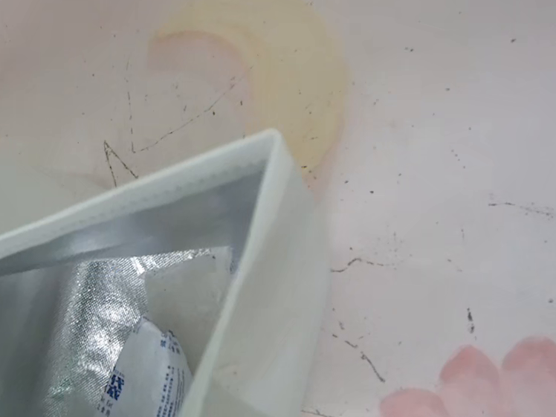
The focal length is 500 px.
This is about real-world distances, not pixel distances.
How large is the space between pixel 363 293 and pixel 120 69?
0.732 ft

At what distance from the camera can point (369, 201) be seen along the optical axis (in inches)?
13.18

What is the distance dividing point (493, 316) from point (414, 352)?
0.153ft

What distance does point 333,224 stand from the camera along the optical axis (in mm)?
335

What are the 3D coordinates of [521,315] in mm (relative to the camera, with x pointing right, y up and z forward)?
(128, -55, 322)

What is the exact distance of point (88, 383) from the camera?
32.0 cm

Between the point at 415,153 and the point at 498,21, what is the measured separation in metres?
0.09

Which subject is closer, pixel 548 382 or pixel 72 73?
pixel 548 382

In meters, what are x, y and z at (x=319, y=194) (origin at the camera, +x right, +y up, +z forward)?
(0.023, 0.009, 0.337)

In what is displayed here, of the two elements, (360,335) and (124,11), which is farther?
(124,11)

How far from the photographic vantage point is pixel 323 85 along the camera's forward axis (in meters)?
0.35

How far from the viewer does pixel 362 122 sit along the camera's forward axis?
342mm

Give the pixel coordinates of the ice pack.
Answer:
[140,386]

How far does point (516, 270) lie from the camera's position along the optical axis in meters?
0.33

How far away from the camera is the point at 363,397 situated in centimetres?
32.1

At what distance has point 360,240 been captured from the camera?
33.3cm

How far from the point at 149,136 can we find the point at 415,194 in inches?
6.96
